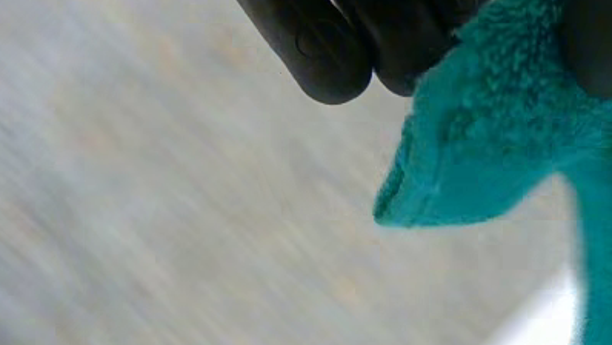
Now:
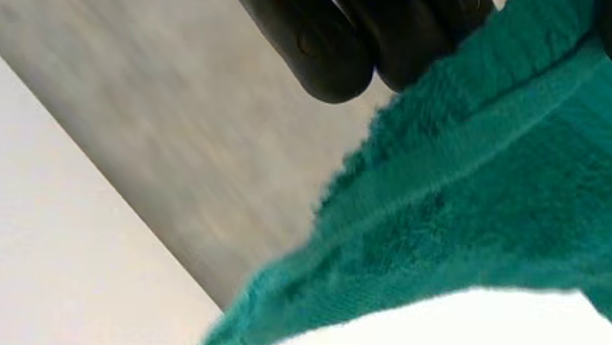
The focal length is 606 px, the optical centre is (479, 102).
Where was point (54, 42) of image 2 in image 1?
out of view
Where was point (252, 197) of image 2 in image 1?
out of view
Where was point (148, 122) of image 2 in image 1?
[93, 335]
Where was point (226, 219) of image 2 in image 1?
out of view
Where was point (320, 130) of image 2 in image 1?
[297, 316]
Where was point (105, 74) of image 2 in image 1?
[40, 285]
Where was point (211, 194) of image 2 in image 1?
out of view
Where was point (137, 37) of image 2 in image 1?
[79, 238]
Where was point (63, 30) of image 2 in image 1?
out of view
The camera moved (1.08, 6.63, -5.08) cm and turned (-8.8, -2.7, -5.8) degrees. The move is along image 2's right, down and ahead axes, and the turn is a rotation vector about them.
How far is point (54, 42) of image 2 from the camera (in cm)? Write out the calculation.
Match in image 1: out of view, so can't triangulate
Depth by eye ~ 58.6 cm
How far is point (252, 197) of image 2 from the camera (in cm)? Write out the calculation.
Match in image 1: out of view, so can't triangulate
Depth by eye ~ 65.8 cm
